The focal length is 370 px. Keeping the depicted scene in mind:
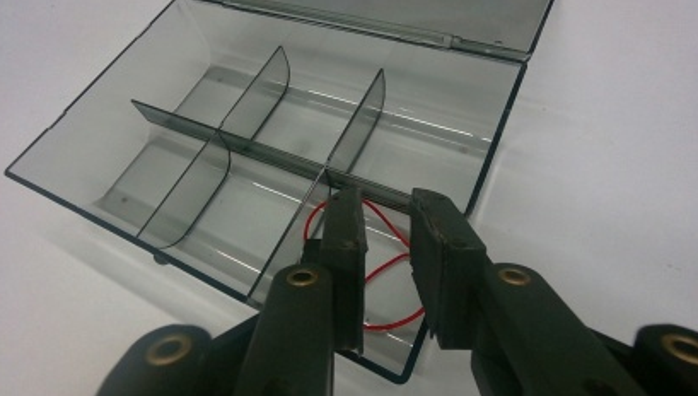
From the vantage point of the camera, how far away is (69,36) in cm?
28.2

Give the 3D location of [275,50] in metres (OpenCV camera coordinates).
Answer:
(-0.038, -0.078, 0.195)

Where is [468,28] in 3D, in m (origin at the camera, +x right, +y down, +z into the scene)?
(0.057, -0.081, 0.175)

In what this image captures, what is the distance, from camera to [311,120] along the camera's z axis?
0.200 metres

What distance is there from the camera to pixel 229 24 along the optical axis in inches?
8.01

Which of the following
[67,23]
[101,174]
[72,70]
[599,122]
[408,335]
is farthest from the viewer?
[67,23]

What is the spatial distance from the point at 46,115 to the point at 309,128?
0.184m

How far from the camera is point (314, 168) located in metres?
0.159

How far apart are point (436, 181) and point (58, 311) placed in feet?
0.607

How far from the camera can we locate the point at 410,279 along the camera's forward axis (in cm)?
15.1

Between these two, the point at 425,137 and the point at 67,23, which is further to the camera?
the point at 67,23

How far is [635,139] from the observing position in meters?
0.165

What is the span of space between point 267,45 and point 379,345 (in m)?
0.169

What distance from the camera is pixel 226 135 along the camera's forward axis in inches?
6.83

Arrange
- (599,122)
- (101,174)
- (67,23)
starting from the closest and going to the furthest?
(599,122) < (101,174) < (67,23)

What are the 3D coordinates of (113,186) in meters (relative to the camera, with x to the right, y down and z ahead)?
(-0.127, -0.006, 0.200)

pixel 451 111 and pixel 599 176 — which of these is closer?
pixel 599 176

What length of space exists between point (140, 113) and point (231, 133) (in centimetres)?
6.8

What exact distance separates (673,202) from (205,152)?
20.2 centimetres

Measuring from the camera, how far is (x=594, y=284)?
14.0cm

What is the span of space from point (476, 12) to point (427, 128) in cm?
7.1

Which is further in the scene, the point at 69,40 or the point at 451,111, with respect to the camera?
the point at 69,40

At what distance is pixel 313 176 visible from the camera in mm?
170
